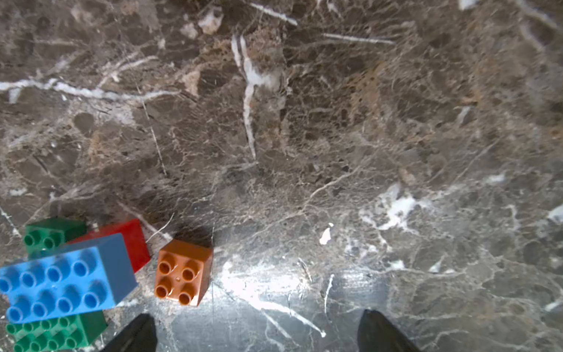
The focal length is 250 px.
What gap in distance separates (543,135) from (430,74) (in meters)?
0.070

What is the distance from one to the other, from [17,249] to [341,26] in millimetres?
289

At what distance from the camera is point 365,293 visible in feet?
0.568

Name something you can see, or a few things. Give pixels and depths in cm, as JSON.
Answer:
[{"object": "red brick", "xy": [134, 239], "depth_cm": 16.7}, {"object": "orange brick", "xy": [183, 272], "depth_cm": 15.4}]

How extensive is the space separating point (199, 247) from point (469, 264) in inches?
6.93

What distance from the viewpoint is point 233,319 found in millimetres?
181

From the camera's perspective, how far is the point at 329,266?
17.2cm

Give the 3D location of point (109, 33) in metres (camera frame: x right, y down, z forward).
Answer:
(-0.116, -0.089, 0.159)

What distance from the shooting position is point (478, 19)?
0.150 meters

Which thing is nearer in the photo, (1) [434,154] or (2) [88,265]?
(2) [88,265]

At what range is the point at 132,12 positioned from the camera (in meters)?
0.157

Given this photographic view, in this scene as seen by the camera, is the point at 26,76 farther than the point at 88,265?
Yes

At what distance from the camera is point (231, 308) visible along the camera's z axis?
0.590 ft

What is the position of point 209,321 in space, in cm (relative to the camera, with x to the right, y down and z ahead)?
(-5.6, 10.4, 18.2)

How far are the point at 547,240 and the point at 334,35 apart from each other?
6.71 inches

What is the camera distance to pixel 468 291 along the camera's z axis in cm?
16.9

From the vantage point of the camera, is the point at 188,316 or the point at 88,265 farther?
the point at 188,316

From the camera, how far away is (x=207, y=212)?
6.76 inches
